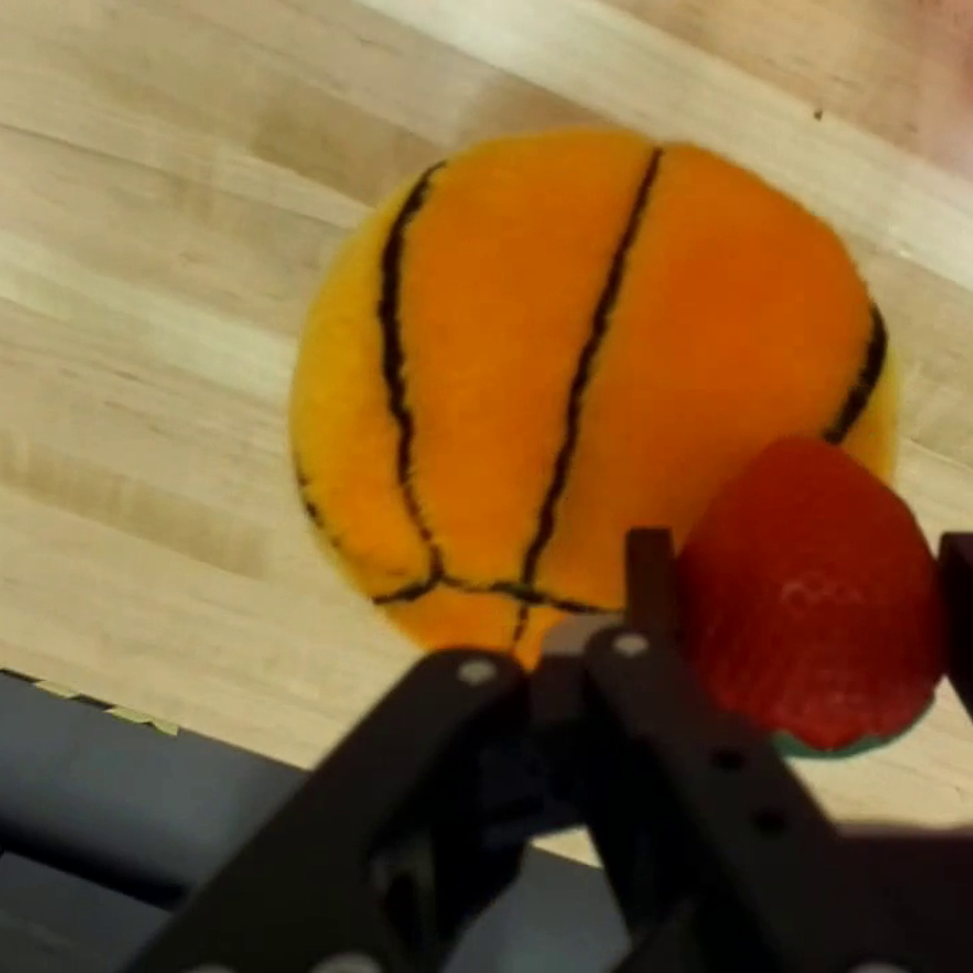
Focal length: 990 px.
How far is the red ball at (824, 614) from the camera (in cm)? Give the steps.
Actual size ≈ 4.4 cm
Opposite edges: (706, 510), (927, 706)
Apparent size = √((927 − 706)² + (706 − 510)²) = 295 px
Distance = focal length × actual size / apparent size = 990 × 4.4 / 295 = 14.8 cm
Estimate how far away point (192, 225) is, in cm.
30.0
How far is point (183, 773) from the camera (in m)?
1.96
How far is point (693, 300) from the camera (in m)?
0.17
